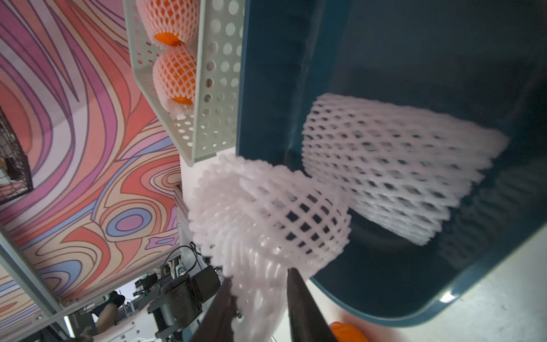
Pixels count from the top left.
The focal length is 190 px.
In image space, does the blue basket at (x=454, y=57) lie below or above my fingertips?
above
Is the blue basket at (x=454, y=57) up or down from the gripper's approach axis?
up
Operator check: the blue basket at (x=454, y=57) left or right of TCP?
right
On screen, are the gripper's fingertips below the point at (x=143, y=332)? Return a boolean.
false
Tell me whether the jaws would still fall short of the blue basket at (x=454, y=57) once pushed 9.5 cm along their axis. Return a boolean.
false
